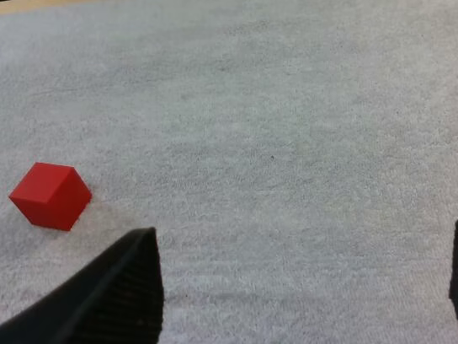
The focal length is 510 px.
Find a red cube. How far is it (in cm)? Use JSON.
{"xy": [50, 194], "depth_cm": 41.6}
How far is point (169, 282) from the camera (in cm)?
38.5
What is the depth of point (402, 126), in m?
0.457
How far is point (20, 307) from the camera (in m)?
0.392
